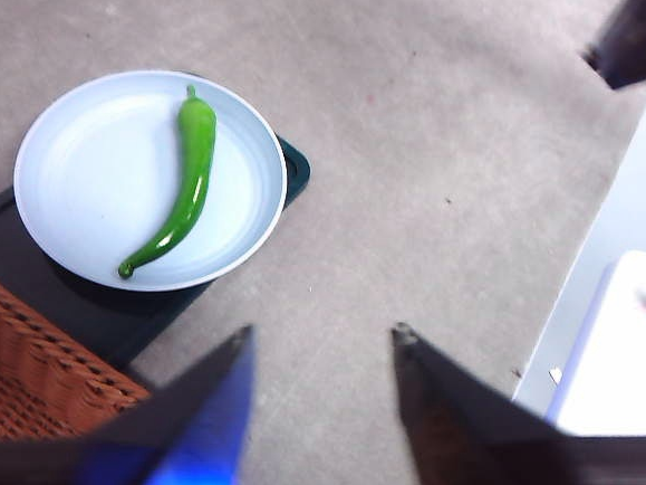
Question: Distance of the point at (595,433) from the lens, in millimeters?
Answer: roughly 396mm

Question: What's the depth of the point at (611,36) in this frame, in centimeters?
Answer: roughly 22cm

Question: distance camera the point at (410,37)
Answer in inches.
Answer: roughly 22in

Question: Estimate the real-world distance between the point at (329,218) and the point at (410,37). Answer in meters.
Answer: roughly 0.25m

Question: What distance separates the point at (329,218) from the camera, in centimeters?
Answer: roughly 44cm

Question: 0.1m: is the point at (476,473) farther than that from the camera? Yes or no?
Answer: no

